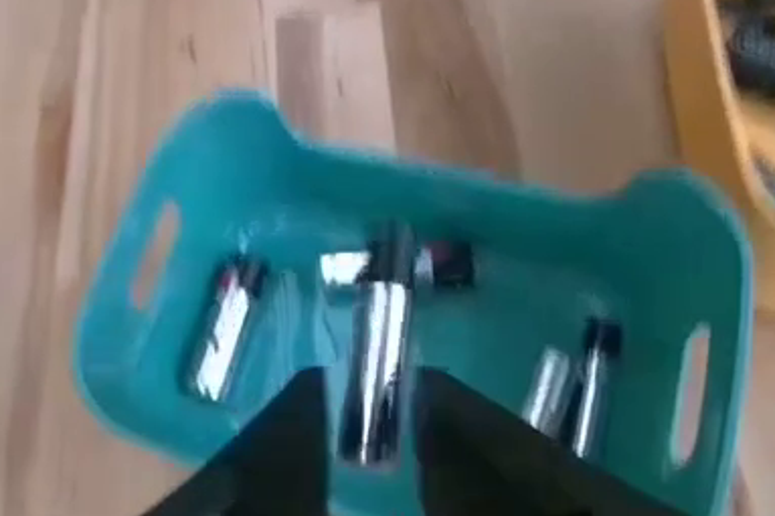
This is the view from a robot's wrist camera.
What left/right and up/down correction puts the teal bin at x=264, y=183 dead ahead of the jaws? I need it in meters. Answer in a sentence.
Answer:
Pointing the fingers straight at the teal bin at x=264, y=183 calls for a shift of 0.027 m to the left and 0.010 m up.
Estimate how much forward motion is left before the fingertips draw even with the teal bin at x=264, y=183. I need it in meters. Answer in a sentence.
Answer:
Measured along the approach axis, the fingertips are short of the teal bin at x=264, y=183 by 0.122 m.
